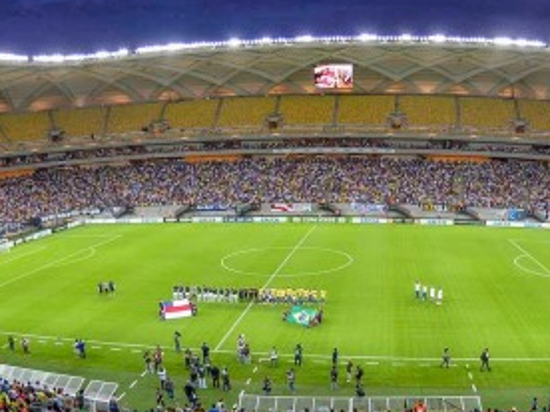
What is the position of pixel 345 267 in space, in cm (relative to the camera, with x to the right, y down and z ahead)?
(462, 402, 4524)

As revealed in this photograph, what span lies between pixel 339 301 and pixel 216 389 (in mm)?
12153

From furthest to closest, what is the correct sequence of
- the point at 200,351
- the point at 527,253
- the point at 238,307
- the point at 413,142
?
the point at 413,142, the point at 527,253, the point at 238,307, the point at 200,351

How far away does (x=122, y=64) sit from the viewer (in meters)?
69.5

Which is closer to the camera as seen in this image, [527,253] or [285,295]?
[285,295]

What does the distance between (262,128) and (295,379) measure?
51.4 meters

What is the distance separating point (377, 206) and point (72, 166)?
32.6 metres

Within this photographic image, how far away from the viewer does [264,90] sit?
78.9 metres

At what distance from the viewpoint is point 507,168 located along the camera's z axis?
68907mm

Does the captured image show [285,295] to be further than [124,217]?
No

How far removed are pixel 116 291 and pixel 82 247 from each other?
13.2m

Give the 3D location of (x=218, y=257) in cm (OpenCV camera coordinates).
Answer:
(-387, 361, 4867)

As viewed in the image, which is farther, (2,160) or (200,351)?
(2,160)

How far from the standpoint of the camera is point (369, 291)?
130 ft

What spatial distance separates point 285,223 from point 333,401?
35871mm

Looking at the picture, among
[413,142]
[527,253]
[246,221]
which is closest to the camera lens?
[527,253]

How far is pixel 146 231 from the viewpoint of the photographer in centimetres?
5885

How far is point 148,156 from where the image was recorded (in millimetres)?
76283

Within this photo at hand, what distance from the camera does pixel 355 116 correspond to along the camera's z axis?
3051 inches

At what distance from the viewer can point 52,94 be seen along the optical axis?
7641 cm

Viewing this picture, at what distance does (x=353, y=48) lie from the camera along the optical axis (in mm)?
67534

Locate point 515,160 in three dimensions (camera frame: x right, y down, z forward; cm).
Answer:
(2431, -463, 7036)

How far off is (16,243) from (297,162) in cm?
3060
